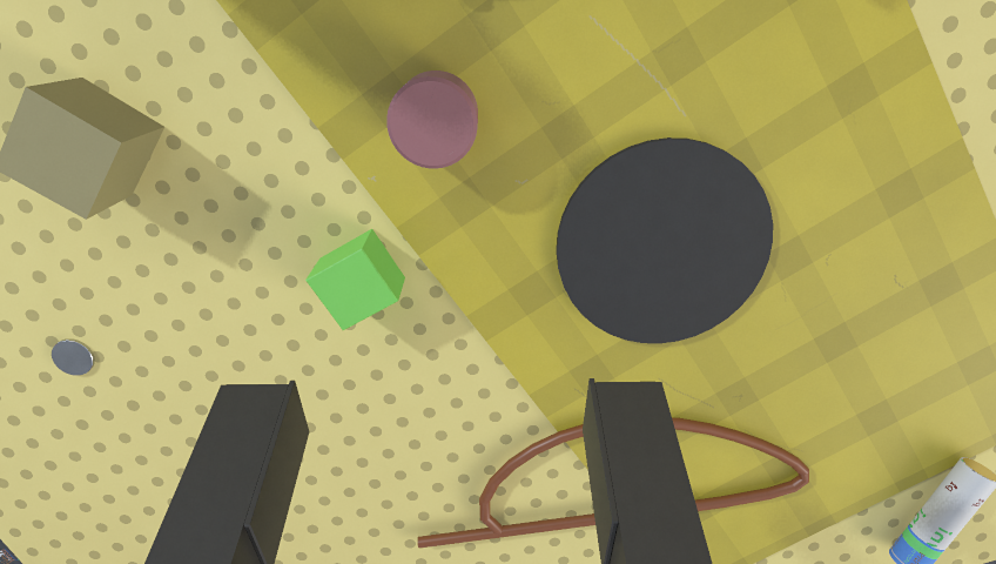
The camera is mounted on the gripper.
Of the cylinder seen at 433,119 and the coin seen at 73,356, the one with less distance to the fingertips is the cylinder.
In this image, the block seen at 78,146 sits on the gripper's left.
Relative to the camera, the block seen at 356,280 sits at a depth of 26.2 centimeters.
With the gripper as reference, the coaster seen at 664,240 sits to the right.
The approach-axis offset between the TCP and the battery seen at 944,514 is 8.8 centimeters.
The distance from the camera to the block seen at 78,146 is 23.1 centimeters.
